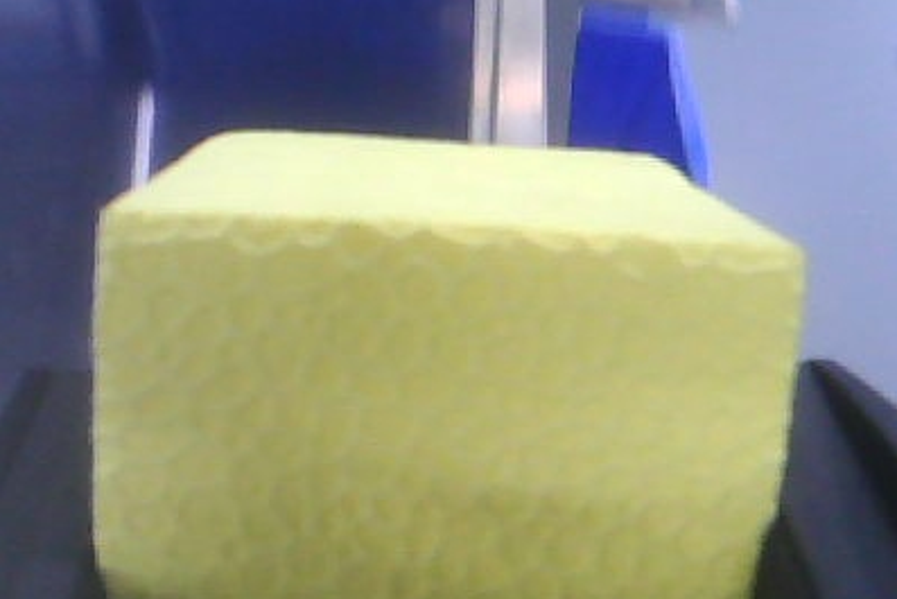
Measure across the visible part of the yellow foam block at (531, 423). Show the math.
Physical span ≈ 5.2 cm
Edges: (96, 423), (787, 423)
Apparent span = 787 − 96 = 691 px
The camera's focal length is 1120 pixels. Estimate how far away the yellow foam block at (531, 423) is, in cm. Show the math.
Depth = focal length × physical span ÷ apparent span = 1120 × 5.2 ÷ 691 = 8.4 cm
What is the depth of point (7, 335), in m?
0.38
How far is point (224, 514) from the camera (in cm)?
8.3
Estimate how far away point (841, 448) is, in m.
0.10
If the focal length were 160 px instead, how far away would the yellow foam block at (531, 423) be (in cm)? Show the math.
Depth = focal length × physical span ÷ apparent span = 160 × 5.2 ÷ 691 = 1.2 cm
